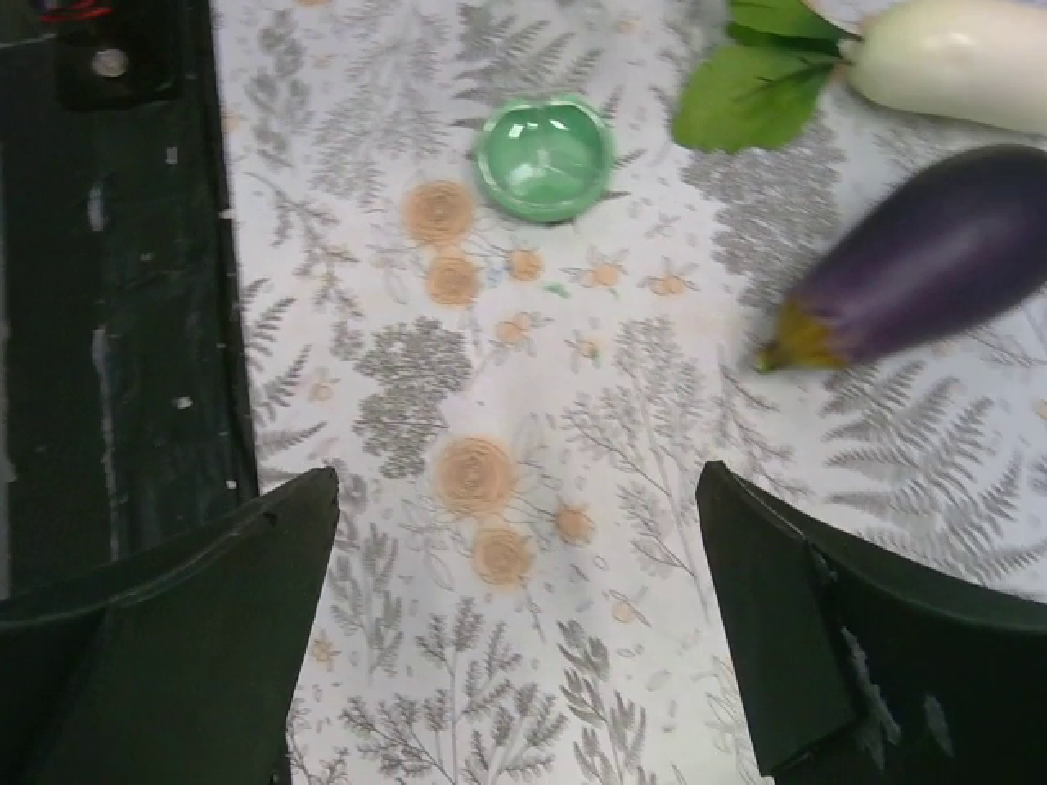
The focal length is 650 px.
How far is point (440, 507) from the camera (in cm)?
32.0
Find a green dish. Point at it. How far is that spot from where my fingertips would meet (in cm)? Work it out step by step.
Where the fingertips would meet: pixel (518, 482), depth: about 14.9 cm
Green dish: pixel (543, 151), depth: about 35.2 cm
Ahead = object depth - fingertip depth = 35.2 - 14.9 = 20.3 cm
Right of the fingertips: about 1.2 cm
Down from the fingertips: about -15.6 cm
Distance = sqrt(ahead^2 + right^2 + down^2) = sqrt(20.3^2 + 1.2^2 + (-15.6)^2) = 25.6 cm
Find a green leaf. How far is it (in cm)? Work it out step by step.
Location: (750, 97)
Edge pixels: (682, 94), (816, 107)
Size in the image = sqrt((816 - 682)^2 + (107 - 94)^2) = 135 px
Actual size: about 7.4 cm
Depth = focal length * actual size / size in the image = 650 * 7.4 / 135 = 35.6 cm
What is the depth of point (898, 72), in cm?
32.1
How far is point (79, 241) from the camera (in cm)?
35.8
